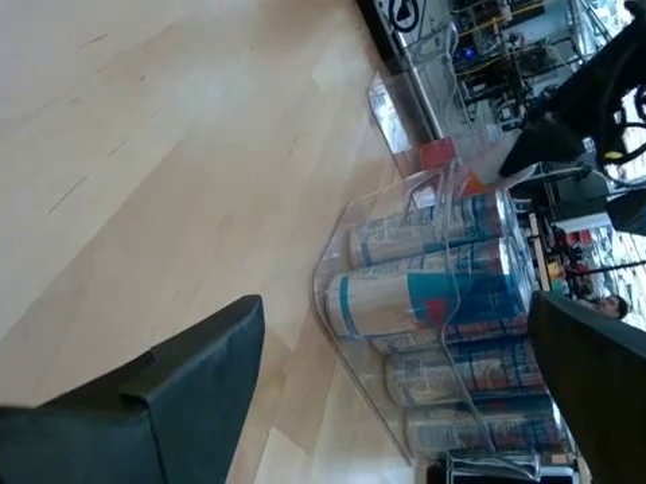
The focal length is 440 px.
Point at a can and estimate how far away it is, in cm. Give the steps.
Location: (401, 235)
Endpoints: (348, 249), (506, 211)
Span in pixels = sqrt((506 - 348)^2 + (249 - 211)^2) = 163 px
Real span ≈ 12.9 cm
Distance = focal length * real span / span in pixels = 440 * 12.9 / 163 = 34.8 cm
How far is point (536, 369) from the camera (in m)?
0.334
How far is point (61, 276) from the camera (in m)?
0.164
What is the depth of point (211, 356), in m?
0.074
